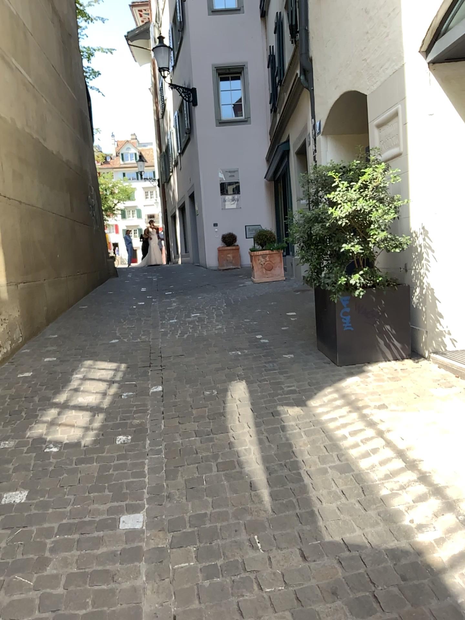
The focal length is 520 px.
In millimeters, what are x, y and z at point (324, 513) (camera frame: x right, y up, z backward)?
(398, -897, -2273)

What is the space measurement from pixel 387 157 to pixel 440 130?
25.5 inches

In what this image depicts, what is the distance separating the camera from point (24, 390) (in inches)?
159

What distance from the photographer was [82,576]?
2004 mm

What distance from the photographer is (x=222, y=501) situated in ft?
8.01

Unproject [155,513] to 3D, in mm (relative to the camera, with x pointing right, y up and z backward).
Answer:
(-360, -942, -2387)

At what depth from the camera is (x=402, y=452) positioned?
106 inches

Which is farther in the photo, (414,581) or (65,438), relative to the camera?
(65,438)

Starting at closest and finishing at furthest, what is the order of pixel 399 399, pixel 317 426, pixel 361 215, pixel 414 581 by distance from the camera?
pixel 414 581
pixel 317 426
pixel 399 399
pixel 361 215

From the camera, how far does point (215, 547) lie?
214cm

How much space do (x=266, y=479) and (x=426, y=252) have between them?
7.81ft

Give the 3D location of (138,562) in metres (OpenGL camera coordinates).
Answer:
(-0.38, -1.02, -2.08)

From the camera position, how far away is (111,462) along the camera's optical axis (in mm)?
2852

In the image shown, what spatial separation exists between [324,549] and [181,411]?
1.65m

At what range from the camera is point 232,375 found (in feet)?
13.7

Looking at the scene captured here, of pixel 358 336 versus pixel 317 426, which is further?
pixel 358 336

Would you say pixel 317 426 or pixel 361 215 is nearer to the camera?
pixel 317 426

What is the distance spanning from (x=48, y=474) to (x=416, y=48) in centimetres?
392

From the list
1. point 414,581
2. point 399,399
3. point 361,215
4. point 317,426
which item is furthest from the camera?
point 361,215

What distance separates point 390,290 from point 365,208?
0.74m

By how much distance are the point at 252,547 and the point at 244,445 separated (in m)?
0.86

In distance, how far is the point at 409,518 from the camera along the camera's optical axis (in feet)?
7.16

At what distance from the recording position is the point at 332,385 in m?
3.74
